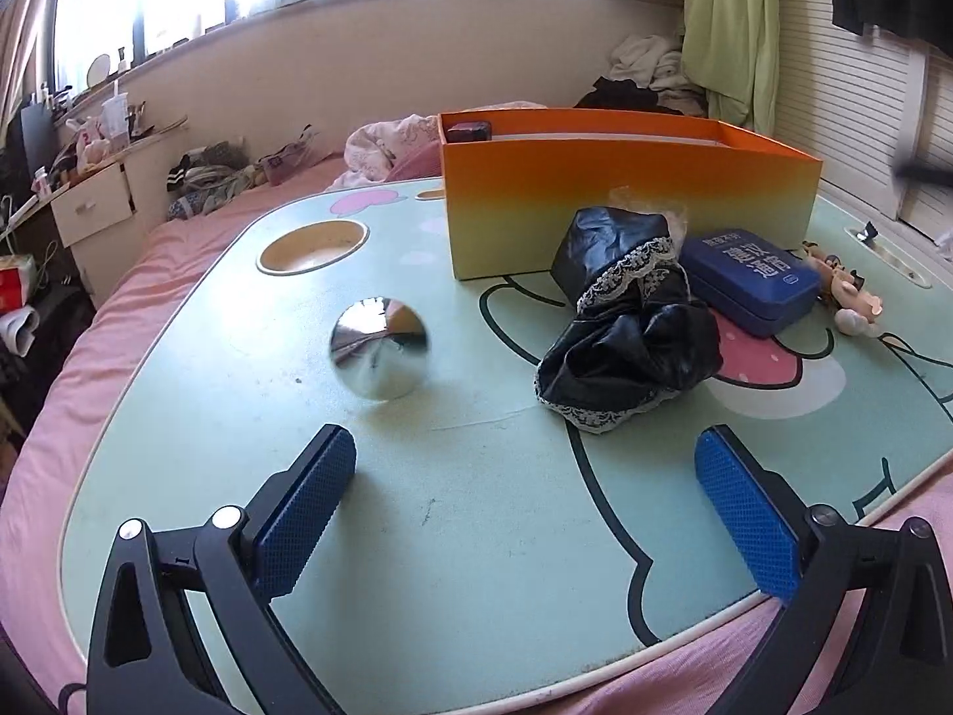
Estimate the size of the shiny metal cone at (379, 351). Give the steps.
Actual span ≈ 3.5 cm
Opposite edges: (379, 296), (379, 402)
Span in pixels = 402 - 296 = 106 px
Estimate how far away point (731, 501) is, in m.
0.081
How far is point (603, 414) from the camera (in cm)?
11.5
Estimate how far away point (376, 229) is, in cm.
25.1
